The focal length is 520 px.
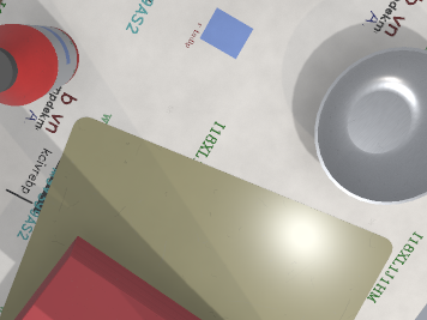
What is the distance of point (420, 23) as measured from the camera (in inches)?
20.90

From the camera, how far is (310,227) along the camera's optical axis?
569mm

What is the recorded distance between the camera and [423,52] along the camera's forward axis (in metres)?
0.50

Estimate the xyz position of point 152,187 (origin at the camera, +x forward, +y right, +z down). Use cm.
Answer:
(54.0, -6.4, 2.9)

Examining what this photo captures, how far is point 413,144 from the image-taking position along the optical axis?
1.818ft

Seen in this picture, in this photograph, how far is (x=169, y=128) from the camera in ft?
1.73

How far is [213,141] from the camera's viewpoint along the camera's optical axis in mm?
536

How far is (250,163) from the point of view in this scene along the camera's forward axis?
546 millimetres

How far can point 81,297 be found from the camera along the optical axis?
0.50 metres

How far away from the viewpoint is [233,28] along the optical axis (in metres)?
0.51
